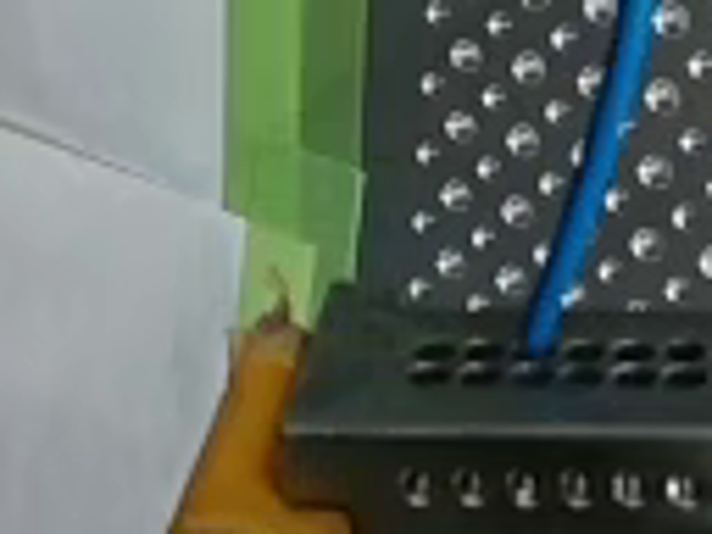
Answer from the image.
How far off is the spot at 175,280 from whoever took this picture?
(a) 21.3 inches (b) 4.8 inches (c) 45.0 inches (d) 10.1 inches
a
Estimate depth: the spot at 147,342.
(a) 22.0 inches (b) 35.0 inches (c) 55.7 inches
a
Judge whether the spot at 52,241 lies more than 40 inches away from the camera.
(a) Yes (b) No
b
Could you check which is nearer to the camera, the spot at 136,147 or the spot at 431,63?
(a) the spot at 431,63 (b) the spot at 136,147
a
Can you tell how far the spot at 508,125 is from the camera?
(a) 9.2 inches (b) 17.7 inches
b
